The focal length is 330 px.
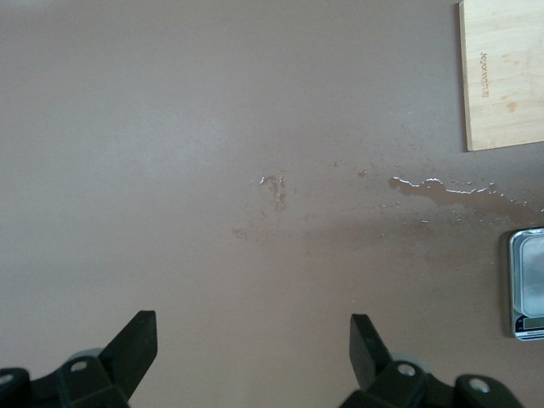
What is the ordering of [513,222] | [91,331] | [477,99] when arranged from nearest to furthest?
1. [477,99]
2. [513,222]
3. [91,331]

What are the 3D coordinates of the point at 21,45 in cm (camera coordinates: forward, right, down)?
(55.3, -42.7, -27.4)

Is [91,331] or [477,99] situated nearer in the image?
[477,99]

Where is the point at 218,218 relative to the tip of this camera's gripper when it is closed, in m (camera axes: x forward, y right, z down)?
(0.426, -0.091, -0.044)

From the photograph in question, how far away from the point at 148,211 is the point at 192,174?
10.5 cm

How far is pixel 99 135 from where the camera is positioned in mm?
573

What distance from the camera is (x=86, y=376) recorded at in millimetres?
101

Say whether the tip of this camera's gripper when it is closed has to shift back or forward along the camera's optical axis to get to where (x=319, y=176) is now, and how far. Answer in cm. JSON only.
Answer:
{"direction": "forward", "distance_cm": 41.0}

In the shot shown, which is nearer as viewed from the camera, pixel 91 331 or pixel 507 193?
pixel 507 193

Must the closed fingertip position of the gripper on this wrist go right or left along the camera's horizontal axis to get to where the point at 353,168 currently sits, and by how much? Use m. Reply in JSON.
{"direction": "right", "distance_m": 0.146}

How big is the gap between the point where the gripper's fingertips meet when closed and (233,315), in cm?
47.7

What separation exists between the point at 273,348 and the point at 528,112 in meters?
0.603

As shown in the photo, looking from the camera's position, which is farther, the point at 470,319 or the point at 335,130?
the point at 470,319

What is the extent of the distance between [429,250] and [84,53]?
2.260 ft

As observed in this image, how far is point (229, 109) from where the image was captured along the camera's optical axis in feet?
1.843

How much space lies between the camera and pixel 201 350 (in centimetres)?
62.7

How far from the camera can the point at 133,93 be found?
0.562 metres

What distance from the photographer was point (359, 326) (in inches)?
5.44

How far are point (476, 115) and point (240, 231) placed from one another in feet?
1.464

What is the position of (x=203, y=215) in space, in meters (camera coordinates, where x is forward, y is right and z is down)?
(0.590, -0.127, 0.014)

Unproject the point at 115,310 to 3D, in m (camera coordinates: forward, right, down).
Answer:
(0.620, -0.302, 0.195)

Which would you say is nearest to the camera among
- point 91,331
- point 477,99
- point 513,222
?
point 477,99

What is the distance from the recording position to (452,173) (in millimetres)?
567

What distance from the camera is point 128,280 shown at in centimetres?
61.0

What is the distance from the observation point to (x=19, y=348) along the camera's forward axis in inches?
24.99

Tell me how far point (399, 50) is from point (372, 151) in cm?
17.0

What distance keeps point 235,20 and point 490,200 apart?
1.748 feet
